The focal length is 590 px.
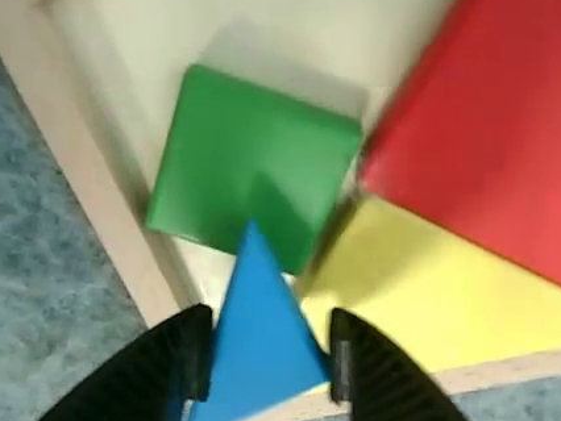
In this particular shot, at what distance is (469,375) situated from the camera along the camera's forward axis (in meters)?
0.140

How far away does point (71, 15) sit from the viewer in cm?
11.0

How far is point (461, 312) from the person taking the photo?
13.2cm

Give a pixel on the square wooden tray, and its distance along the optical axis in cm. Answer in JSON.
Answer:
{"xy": [86, 155], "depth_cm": 11.8}

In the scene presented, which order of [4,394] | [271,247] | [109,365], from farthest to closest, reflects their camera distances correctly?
[4,394]
[271,247]
[109,365]

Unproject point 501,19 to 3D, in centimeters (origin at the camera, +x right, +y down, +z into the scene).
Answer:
(3.8, -3.3, 10.3)

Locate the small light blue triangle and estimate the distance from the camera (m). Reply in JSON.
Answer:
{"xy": [260, 351], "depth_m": 0.114}

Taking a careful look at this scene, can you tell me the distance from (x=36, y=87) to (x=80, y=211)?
0.032 meters

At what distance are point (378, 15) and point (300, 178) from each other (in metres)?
0.034

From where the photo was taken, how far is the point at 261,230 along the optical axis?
4.81 inches

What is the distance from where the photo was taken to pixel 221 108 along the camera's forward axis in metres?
0.111

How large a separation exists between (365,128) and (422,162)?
13 mm

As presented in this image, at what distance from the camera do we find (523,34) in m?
0.104

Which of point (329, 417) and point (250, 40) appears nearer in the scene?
point (250, 40)

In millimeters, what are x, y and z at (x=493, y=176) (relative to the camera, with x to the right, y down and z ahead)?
(41, -6, 116)

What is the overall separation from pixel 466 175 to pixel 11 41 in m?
0.089

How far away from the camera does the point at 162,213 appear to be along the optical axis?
4.81 inches

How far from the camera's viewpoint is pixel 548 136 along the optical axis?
112mm

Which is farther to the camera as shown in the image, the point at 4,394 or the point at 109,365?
the point at 4,394
